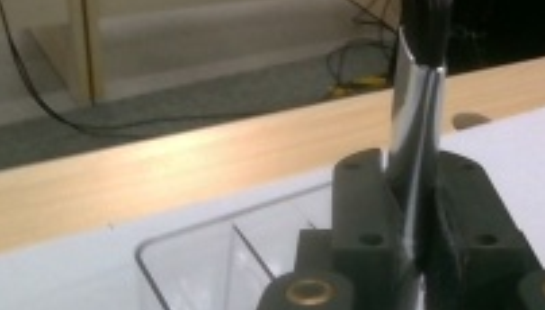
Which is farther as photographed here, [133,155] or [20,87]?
[20,87]

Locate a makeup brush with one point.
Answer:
(414, 93)

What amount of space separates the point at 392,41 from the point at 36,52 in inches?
46.93

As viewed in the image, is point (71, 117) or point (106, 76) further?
point (106, 76)

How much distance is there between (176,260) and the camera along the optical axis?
234mm

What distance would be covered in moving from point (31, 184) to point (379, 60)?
1769 mm

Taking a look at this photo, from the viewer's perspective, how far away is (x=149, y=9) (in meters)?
1.57

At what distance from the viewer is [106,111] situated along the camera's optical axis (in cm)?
165.5

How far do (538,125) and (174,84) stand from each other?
139.0 cm

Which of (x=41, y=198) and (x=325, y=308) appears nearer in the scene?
(x=325, y=308)

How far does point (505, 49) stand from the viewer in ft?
4.98

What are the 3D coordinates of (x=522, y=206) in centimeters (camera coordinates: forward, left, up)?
(43.0, -19.2, -4.0)

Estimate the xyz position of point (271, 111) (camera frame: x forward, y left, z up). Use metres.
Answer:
(1.748, -0.002, 0.127)

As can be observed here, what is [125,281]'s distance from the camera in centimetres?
33.9

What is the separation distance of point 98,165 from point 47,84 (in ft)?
4.48

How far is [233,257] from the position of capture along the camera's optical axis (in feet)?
0.81

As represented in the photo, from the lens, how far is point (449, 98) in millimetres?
586

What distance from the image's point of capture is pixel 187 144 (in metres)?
0.48
